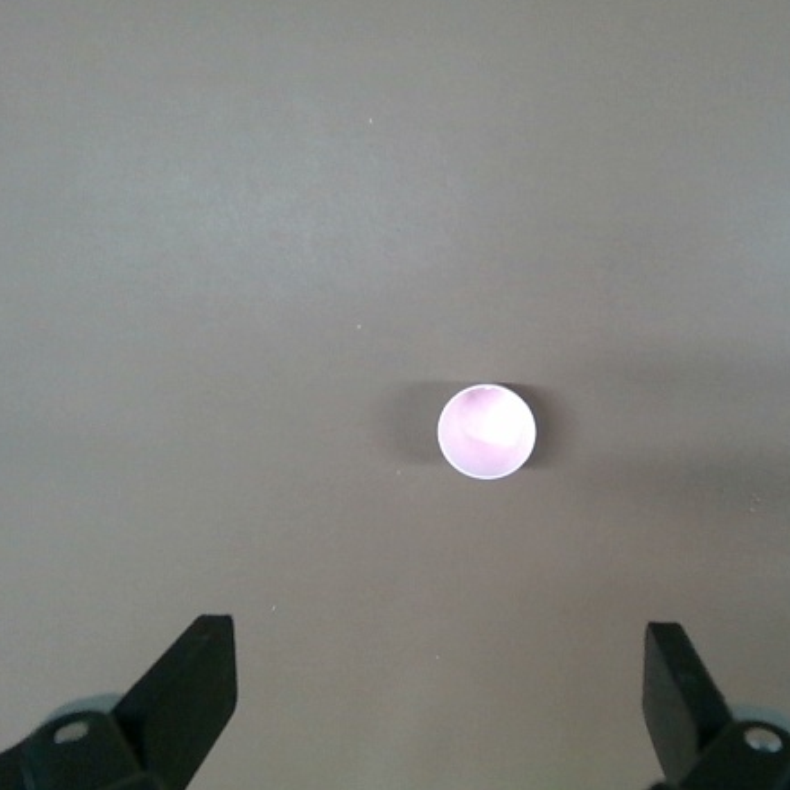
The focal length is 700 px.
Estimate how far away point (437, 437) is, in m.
0.639
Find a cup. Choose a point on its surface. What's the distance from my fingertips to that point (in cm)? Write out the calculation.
Where the fingertips would meet: pixel (441, 660), depth ~ 16.4 cm
Cup: pixel (487, 433), depth ~ 63.2 cm
Ahead = object depth - fingertip depth = 63.2 - 16.4 = 46.8 cm
Right of the fingertips ~ 1.3 cm
Down from the fingertips ~ -2.9 cm
Total distance = sqrt(ahead**2 + right**2 + down**2) = sqrt(46.8**2 + 1.3**2 + (-2.9)**2) = 46.9 cm
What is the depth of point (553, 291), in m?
0.614
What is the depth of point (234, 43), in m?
0.586
